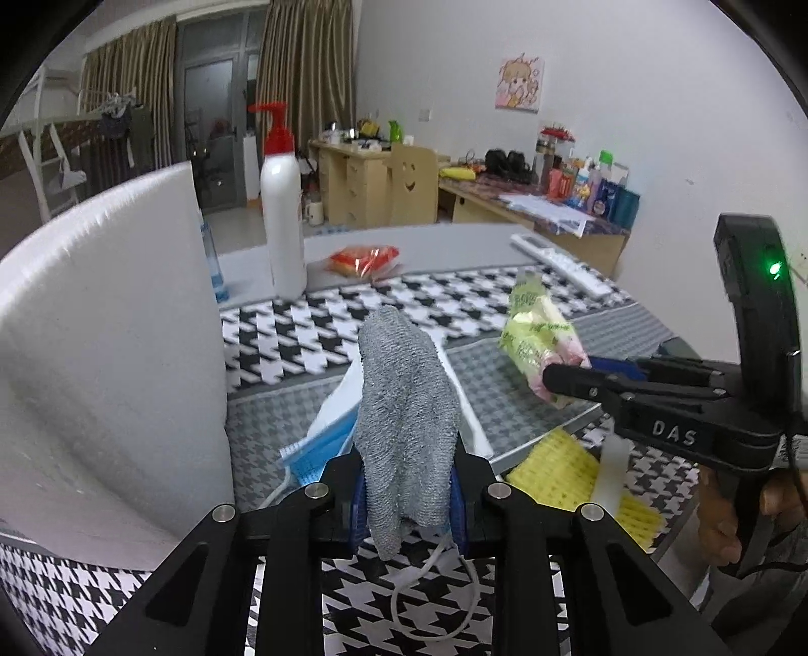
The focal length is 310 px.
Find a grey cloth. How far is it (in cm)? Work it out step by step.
Pixel: (408, 420)
Edges: (354, 431), (456, 436)
Size in the image = sqrt((456 - 354)^2 + (436 - 431)^2) = 102 px
Actual size: about 3.1 cm
Depth = focal length * actual size / size in the image = 310 * 3.1 / 102 = 9.4 cm
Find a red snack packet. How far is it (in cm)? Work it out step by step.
Pixel: (363, 263)
Edges: (330, 262), (393, 262)
Size in the image = 393 - 330 = 63 px
Actual size: about 7.4 cm
Depth = focal length * actual size / size in the image = 310 * 7.4 / 63 = 36.4 cm
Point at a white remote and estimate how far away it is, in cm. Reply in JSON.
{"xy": [531, 244], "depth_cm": 44.8}
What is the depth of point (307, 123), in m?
2.686
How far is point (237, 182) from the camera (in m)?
2.880
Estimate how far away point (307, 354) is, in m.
0.248
